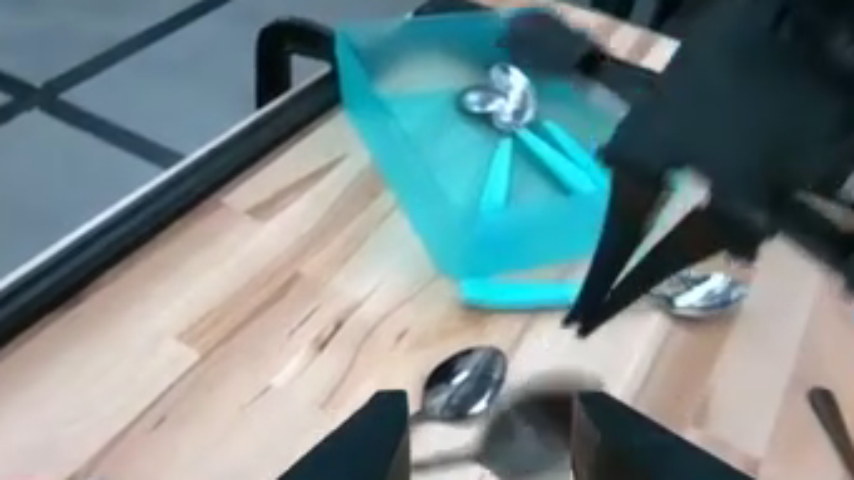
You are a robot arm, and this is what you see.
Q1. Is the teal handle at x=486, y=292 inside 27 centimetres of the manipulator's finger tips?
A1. No.

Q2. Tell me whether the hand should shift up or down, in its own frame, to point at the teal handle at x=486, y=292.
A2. Down.

